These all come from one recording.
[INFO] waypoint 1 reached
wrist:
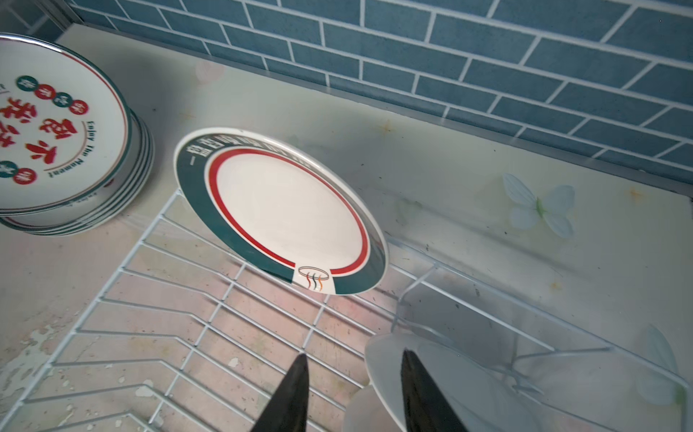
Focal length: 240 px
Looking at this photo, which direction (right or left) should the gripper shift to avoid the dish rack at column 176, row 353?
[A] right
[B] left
[A]
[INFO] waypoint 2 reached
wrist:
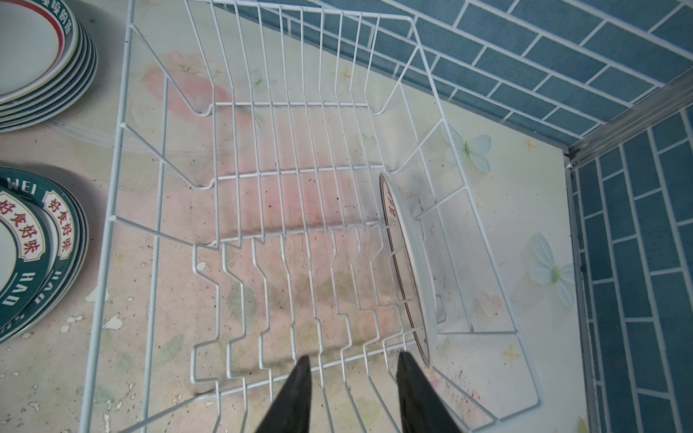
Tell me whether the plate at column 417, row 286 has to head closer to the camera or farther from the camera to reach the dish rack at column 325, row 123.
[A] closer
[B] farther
[B]
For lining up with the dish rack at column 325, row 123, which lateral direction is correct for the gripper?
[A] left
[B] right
[A]
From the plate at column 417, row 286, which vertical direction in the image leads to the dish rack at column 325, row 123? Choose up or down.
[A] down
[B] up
[B]
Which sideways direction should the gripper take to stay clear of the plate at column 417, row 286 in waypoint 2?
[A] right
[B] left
[B]
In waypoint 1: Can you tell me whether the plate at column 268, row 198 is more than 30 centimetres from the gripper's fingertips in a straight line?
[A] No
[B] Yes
[A]
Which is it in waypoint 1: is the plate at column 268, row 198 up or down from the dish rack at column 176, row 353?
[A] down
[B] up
[B]
